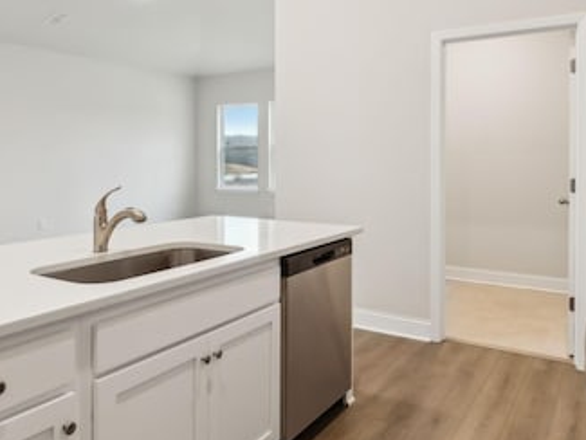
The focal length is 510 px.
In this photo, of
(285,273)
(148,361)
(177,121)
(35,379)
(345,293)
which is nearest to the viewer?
(35,379)

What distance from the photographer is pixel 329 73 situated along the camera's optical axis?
3705 millimetres

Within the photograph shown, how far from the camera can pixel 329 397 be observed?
2453 mm

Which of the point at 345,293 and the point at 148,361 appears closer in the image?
the point at 148,361

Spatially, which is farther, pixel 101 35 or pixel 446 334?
pixel 101 35

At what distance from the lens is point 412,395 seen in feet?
9.07

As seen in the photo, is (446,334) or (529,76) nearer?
(446,334)

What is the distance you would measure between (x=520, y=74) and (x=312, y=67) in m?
2.22

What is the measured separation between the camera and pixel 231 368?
1826 mm

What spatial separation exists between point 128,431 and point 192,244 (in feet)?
2.78

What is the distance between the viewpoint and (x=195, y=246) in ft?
7.03

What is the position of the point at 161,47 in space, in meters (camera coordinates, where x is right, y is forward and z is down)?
(-1.93, 7.13, -2.53)

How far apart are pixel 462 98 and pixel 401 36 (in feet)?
6.16

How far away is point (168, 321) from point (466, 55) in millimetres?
4421

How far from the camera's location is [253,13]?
6.02 m

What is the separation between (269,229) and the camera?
2521 mm

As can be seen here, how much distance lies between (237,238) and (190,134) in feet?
23.5

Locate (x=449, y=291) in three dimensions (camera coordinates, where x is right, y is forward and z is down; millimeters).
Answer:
(1465, 4861, 645)

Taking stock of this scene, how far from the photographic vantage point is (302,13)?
377 cm

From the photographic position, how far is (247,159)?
874cm

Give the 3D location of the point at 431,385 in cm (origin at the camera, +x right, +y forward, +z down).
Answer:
(75, 288, 88)

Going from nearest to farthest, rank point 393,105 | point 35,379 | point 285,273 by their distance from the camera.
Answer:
point 35,379, point 285,273, point 393,105

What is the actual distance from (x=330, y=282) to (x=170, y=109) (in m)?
7.01
